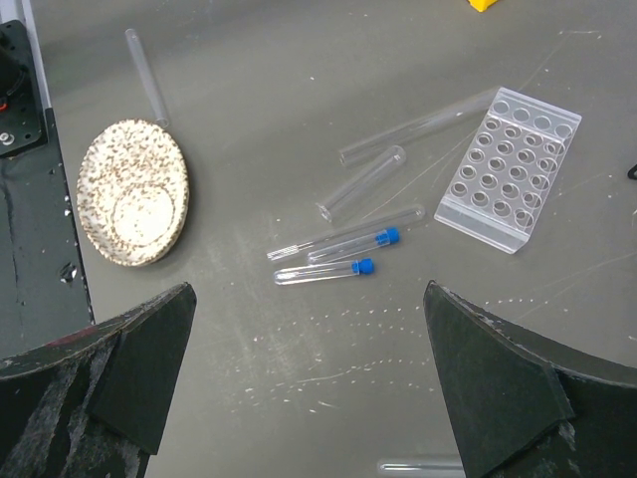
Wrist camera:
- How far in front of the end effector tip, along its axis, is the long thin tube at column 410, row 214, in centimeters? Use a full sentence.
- The gripper's remaining advance to be level with the long thin tube at column 410, row 214 is 17.1 centimeters.
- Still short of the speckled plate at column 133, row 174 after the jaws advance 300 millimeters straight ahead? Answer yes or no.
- No.
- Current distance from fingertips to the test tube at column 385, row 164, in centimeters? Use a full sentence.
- Right now, the test tube at column 385, row 164 is 26.0 centimeters from the gripper tips.
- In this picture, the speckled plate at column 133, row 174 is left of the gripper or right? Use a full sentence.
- In the photo, the speckled plate at column 133, row 174 is found to the left of the gripper.
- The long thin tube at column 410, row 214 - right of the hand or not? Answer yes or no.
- Yes.
